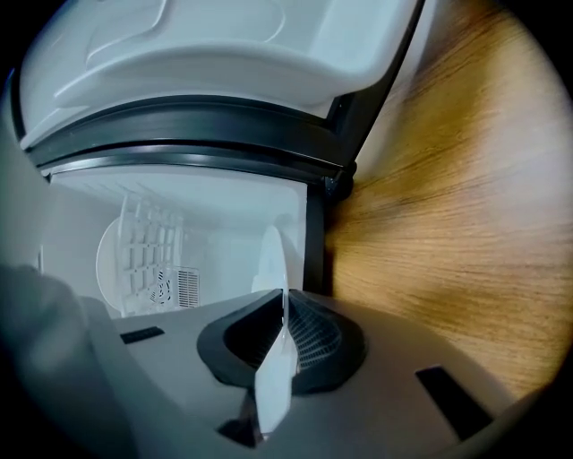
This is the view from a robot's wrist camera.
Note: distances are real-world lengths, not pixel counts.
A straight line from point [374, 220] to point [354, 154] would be 5.9 cm long.
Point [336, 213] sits 16.2 cm from the camera.
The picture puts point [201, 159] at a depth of 10.0 cm.
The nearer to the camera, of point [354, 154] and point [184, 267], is point [354, 154].
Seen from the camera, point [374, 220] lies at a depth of 10.7 cm.
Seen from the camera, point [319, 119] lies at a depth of 7.5 cm.
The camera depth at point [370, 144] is 11.1 cm.
